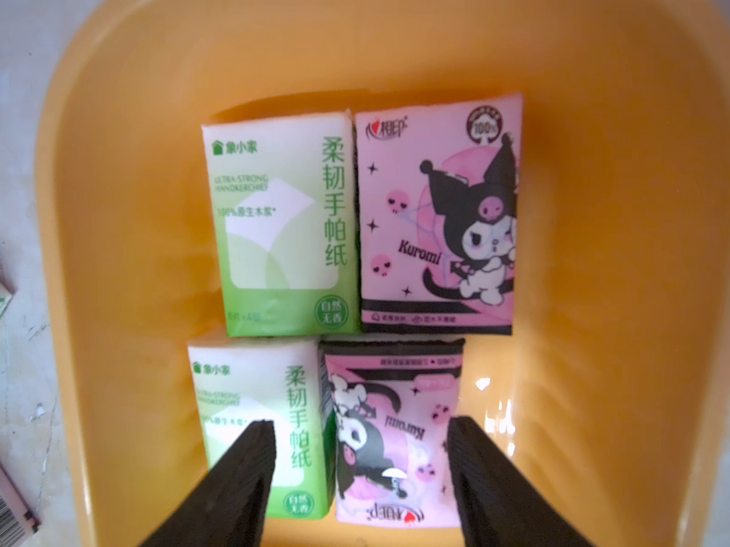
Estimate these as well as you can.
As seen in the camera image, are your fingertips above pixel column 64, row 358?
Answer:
no
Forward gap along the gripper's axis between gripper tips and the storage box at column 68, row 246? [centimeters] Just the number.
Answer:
1.5
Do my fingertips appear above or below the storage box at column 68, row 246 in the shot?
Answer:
below
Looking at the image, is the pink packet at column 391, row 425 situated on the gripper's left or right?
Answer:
right
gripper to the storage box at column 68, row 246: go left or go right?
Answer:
left
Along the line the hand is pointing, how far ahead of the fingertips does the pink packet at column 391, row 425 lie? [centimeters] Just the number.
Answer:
1.3
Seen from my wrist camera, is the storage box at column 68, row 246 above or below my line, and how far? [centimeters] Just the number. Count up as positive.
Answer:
5.6
